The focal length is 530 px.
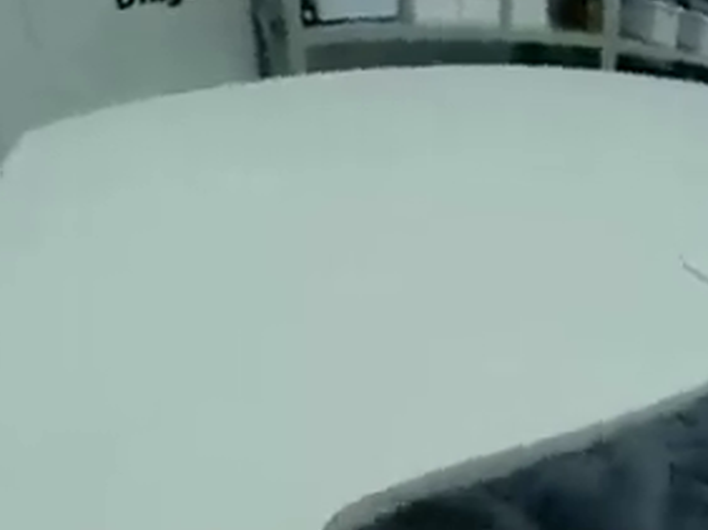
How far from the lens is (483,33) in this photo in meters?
2.391

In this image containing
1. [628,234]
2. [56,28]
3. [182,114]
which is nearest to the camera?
[628,234]

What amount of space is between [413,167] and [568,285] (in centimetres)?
17.6

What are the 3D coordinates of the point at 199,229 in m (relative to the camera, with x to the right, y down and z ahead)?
(-0.093, -0.022, 0.315)

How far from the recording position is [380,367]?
8.18 inches

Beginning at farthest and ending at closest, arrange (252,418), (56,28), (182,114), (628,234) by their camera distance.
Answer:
1. (56,28)
2. (182,114)
3. (628,234)
4. (252,418)

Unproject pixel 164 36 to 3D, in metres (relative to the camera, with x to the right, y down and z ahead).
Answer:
(-0.912, -1.202, 2.441)

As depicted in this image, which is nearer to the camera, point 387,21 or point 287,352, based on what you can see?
point 287,352

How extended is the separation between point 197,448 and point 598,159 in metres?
0.421

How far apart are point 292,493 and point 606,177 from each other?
36.7cm

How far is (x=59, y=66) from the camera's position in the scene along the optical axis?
7.514 ft

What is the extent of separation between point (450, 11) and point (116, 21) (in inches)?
64.82

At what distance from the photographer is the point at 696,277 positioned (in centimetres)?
27.2

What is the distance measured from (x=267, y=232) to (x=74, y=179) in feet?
0.735

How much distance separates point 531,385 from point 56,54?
2811mm

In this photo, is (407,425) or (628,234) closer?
(407,425)

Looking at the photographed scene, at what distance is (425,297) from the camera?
250 millimetres

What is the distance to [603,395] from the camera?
0.632ft

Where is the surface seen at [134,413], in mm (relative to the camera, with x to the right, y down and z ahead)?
(-82, 56, 183)

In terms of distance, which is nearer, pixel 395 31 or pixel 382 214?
pixel 382 214

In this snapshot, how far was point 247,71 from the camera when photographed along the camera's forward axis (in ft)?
8.744

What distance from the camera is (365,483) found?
0.159m

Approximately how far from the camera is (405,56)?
2.708 meters
